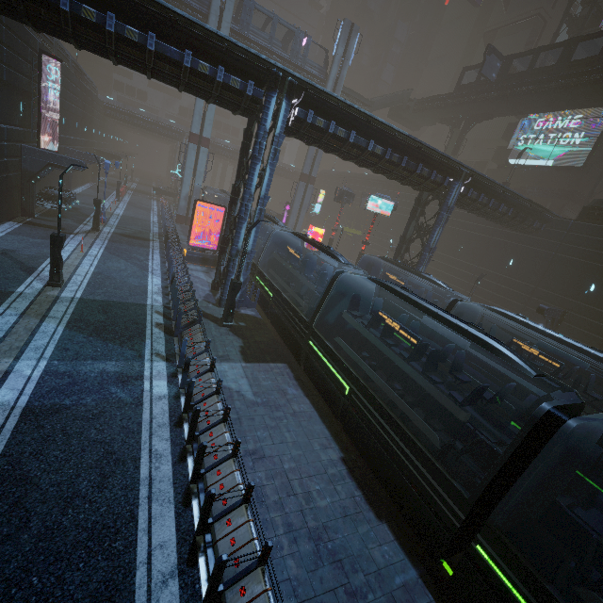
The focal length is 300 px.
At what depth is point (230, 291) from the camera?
14.8 metres

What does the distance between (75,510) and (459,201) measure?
83.5 feet

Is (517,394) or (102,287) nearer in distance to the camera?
(517,394)

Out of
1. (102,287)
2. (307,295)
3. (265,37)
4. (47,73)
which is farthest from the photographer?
(265,37)

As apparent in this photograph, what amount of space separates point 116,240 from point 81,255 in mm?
5270

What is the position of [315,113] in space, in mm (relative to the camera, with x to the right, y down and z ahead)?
(703, -9668, 15508)

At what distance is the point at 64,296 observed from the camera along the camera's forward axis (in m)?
13.7

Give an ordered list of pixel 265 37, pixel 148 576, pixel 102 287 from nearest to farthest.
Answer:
pixel 148 576
pixel 102 287
pixel 265 37

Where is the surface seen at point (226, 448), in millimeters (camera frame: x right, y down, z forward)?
(-1936, 3787, 7793)

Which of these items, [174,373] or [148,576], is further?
[174,373]

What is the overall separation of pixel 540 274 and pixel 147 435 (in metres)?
32.5

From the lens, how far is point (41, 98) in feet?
76.4

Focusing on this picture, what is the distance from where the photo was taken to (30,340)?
10406mm

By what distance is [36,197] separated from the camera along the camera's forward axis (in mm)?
22656

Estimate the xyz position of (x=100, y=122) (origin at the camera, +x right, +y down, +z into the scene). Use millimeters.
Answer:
(-32150, -28687, 48188)

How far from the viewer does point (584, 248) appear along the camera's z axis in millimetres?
24500

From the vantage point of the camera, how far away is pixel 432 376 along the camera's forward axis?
8.42 meters

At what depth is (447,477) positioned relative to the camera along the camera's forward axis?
23.1 ft

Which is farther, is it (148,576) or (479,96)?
(479,96)

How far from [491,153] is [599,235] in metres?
30.7

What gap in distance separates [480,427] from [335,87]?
4157 centimetres

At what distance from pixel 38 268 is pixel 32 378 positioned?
942 centimetres

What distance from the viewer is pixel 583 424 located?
18.8 ft
